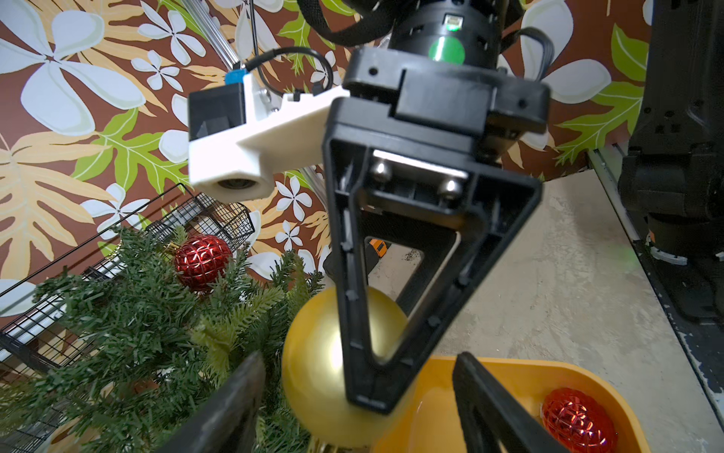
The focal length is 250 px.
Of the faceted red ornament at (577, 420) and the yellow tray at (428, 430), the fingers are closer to the faceted red ornament.
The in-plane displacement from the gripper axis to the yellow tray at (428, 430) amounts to 90 mm right and 290 mm down.
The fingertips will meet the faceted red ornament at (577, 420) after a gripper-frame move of 196 mm right, 164 mm down and 67 mm forward.
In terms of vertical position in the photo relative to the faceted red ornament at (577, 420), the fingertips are further up.
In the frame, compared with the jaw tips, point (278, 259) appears higher.
